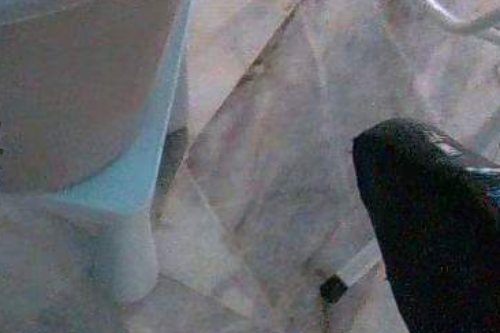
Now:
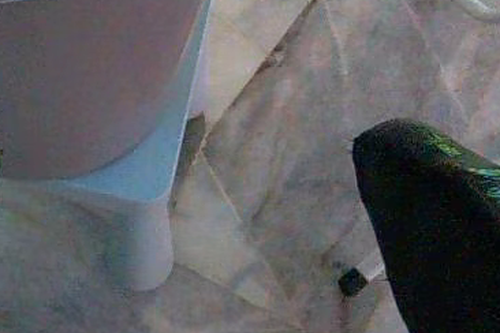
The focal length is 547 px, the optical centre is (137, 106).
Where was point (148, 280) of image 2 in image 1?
[133, 291]
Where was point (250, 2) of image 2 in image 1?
[230, 16]
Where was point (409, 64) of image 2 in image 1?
[384, 75]
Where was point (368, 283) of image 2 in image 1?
[347, 289]
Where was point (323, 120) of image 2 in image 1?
[302, 131]
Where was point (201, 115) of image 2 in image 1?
[183, 128]
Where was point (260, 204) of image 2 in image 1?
[242, 213]
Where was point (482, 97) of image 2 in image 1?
[456, 105]
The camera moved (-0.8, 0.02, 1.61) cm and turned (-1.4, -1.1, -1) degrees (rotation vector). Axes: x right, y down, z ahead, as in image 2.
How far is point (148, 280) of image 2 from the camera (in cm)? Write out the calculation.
Match in image 1: (133, 291)
Lens distortion: small
Without the rotation = (133, 291) rotated by (1.4, 1.1, 1) degrees = (140, 276)
Shift in x = 140 − 148 = -8 px, too small to triangulate
Depth ≈ 64.5 cm
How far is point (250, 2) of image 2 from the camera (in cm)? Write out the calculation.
Match in image 1: (230, 16)
Lens distortion: small
Without the rotation = (230, 16) rotated by (1.4, 1.1, 1) degrees = (243, 4)
Shift in x = 243 − 250 = -7 px, too small to triangulate
Depth ≈ 87.9 cm
